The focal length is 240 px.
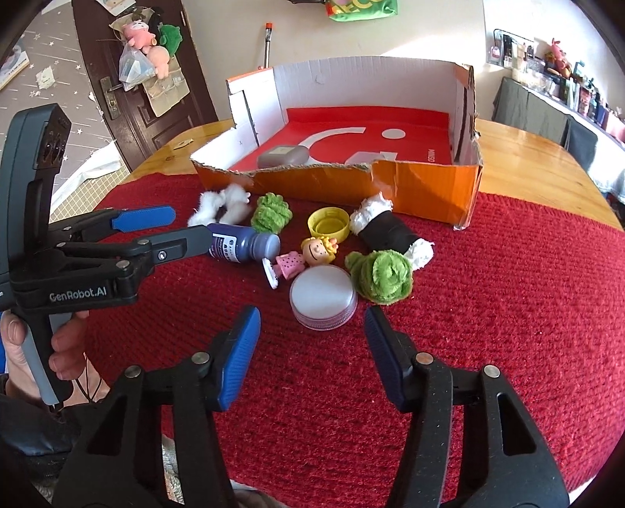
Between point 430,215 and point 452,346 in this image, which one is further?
point 430,215

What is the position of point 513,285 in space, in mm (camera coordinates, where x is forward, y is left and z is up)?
(117, -134, -23)

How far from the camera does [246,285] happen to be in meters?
0.158

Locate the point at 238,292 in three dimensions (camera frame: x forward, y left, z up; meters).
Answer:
(0.155, 0.049, -0.028)

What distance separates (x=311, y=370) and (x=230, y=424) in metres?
0.054

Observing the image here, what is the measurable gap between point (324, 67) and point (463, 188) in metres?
0.268

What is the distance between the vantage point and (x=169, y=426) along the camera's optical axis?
9.4 cm

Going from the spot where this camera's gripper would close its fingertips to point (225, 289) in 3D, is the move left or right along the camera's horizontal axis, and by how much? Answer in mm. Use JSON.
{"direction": "left", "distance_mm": 60}

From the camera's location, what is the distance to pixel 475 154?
0.137 meters

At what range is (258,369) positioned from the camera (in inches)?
4.66

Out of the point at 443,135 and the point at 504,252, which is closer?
the point at 504,252

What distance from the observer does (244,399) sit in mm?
108

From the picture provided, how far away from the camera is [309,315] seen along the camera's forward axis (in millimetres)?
126

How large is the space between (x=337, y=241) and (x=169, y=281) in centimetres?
13.7

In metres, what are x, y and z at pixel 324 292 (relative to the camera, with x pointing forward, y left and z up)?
(0.133, -0.007, -0.023)

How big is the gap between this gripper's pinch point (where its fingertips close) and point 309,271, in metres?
0.029

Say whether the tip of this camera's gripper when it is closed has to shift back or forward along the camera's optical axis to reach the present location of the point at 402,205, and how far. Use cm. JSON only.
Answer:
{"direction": "forward", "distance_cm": 3.6}

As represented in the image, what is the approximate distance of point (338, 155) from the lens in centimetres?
25.5

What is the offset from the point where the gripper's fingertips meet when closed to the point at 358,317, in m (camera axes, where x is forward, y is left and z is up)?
(0.002, -0.026, -0.001)

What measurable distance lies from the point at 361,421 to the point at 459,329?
72mm

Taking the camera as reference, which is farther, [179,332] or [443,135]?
[443,135]

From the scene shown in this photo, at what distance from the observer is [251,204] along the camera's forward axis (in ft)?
0.699

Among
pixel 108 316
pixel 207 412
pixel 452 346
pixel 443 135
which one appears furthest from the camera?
pixel 443 135

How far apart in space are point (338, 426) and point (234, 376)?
0.059 m

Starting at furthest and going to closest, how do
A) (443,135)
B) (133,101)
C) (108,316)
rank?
(133,101) → (443,135) → (108,316)

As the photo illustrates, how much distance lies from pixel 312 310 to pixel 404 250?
64 mm

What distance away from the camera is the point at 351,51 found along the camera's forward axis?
3.050 feet
